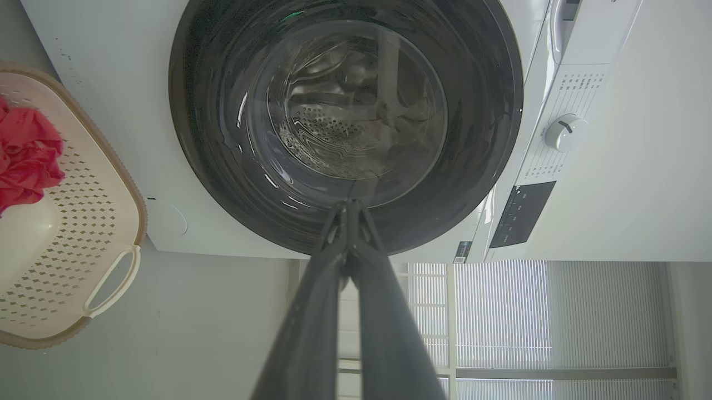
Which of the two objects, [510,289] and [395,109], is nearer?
[395,109]

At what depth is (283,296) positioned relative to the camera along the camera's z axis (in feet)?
5.37

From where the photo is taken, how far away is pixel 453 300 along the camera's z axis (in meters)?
1.93

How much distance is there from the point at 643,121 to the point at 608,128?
5.8 centimetres

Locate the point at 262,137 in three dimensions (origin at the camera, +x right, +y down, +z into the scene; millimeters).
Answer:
(-154, -91, 460)

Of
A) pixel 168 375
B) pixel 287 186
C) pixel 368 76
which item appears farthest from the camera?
pixel 168 375

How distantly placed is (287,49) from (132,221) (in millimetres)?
369

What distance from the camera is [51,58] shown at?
38.6 centimetres

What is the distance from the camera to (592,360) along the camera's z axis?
1753mm

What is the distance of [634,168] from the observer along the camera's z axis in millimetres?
476

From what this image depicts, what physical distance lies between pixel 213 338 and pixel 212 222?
1.968 feet

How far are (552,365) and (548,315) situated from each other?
0.32 m

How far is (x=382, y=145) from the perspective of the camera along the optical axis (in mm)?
479

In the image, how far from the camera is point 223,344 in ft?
3.21

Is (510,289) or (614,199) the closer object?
(614,199)

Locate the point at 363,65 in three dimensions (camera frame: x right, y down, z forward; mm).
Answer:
(14, -189, 411)

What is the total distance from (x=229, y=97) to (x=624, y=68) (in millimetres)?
569

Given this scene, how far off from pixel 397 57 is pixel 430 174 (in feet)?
0.61

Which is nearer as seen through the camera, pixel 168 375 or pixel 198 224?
pixel 198 224

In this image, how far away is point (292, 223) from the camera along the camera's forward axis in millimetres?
501

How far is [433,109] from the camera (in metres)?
0.42

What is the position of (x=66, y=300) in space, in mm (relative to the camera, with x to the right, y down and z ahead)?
(-393, 149, 355)

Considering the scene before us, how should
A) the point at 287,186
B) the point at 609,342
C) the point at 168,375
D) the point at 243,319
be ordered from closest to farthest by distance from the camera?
1. the point at 287,186
2. the point at 168,375
3. the point at 243,319
4. the point at 609,342
